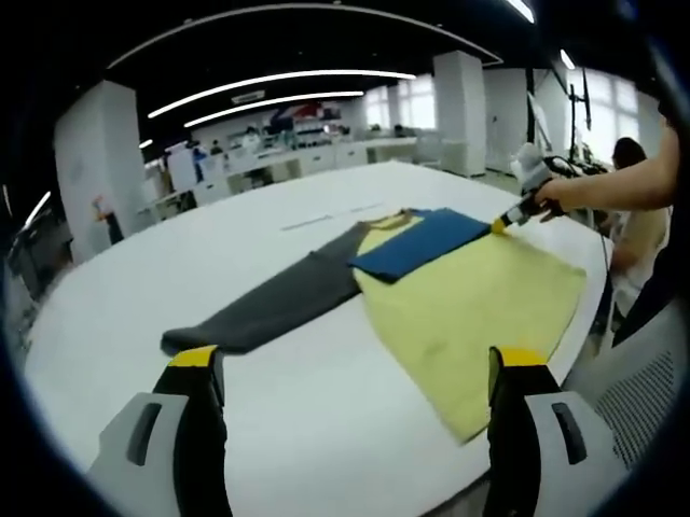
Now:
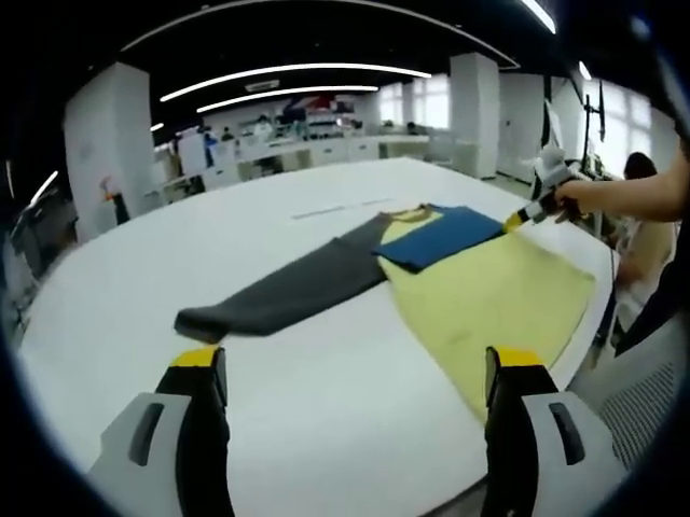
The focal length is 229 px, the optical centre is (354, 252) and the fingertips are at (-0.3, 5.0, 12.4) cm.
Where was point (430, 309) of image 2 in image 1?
[407, 320]
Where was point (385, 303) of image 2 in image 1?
[359, 317]
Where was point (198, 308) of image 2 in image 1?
[181, 329]
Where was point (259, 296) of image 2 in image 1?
[240, 313]
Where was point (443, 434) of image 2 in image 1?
[421, 449]
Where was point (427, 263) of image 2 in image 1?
[404, 272]
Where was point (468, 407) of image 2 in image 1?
[443, 424]
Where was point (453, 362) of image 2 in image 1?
[429, 376]
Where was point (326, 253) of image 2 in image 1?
[302, 268]
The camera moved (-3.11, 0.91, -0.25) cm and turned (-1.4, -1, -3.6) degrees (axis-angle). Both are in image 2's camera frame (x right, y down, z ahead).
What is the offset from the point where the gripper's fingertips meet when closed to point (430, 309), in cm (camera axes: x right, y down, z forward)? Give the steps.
In image 1: (407, 320)
Lens distortion: too large to triangulate
Depth ≈ 25.9 cm
Right of the camera ≈ 9.2 cm
Down from the camera ≈ 6.9 cm
From the fingertips = (right, down, depth) - fingertips = (9.2, 6.9, 25.9) - (-0.3, 5.0, 12.4) = (9.5, 1.9, 13.5) cm
If I closed now, would that point be between the fingertips? no
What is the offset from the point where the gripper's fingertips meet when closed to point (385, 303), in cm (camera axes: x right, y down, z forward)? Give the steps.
In image 1: (359, 317)
Lens distortion: small
Without the rotation = (359, 317) rotated by (1.4, 1, 3.6) degrees = (359, 311)
Shift in x = 359 - 385 = -26 px
Pixels from centre = 359 - 354 = 5 px
Depth = (focal length * move right - pixels from centre * move ahead) / shift = (229 * (-3.11) - 5 * (-0.25)) / (-26) = (-712.19 - (-1.25)) / (-26) = -710.94 / (-26) = 27.3 cm
Right of the camera ≈ 3.8 cm
Down from the camera ≈ 6.2 cm
From the fingertips = (right, down, depth) - fingertips = (3.8, 6.2, 27.3) - (-0.3, 5.0, 12.4) = (4.1, 1.2, 14.9) cm
If I closed now, would that point be between the fingertips? no
